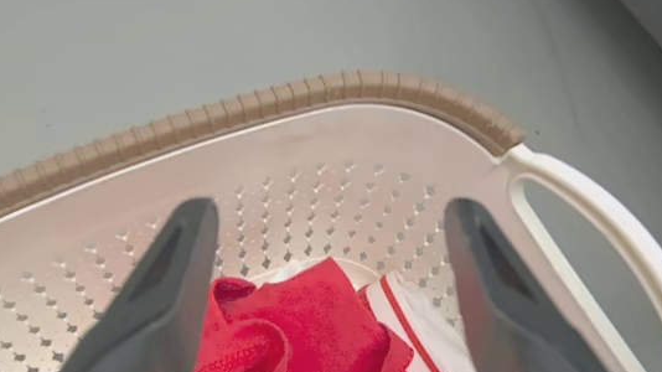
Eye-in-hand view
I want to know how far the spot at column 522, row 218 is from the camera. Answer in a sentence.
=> I'd estimate 8.7 inches.
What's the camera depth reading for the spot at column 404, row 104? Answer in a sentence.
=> It's about 9.2 inches away.
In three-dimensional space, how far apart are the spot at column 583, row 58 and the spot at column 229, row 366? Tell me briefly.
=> Looks like 14.4 inches.
